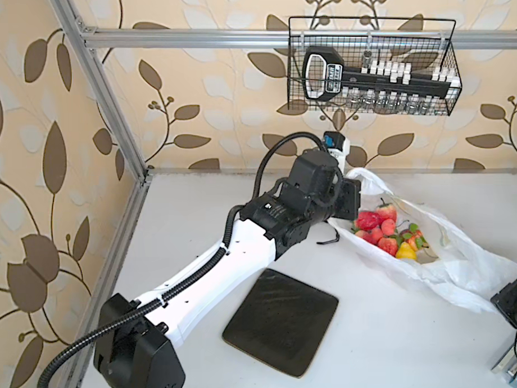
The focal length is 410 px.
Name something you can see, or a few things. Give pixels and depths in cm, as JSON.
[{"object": "black socket tool set", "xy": [326, 78], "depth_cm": 86.2}, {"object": "black square tray", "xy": [282, 322], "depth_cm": 92.8}]
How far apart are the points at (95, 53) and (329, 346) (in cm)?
86.8
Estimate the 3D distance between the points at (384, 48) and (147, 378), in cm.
81.5
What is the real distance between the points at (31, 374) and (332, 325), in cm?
61.1
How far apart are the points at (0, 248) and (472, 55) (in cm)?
105.6
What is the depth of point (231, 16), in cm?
92.0
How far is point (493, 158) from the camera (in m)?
1.231
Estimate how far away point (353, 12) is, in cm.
90.6
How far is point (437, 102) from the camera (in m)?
0.879
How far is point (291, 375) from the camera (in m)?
0.842
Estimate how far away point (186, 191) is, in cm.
120.6
